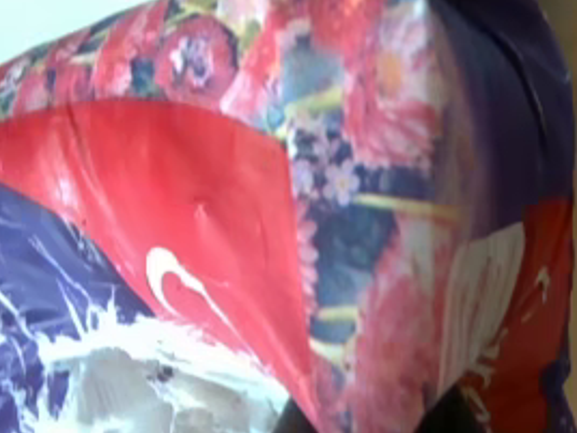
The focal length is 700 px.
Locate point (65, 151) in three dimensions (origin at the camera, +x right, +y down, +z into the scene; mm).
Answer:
(-44, -13, 144)

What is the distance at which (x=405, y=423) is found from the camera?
0.08 meters

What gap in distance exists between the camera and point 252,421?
14.0 cm

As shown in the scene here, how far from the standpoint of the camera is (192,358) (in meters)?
0.14

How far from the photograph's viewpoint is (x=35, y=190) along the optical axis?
0.500 ft

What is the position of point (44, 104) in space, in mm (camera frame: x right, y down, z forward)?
(-49, -23, 146)

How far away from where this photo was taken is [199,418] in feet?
0.48

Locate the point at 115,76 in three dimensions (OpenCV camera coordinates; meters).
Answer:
(-0.031, -0.026, 0.131)

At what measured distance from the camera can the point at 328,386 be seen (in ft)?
0.26

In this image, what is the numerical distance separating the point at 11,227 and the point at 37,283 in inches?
0.53

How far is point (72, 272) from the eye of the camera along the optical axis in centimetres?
15.3

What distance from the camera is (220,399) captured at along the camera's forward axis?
0.14m

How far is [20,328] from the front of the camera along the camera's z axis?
0.543 ft
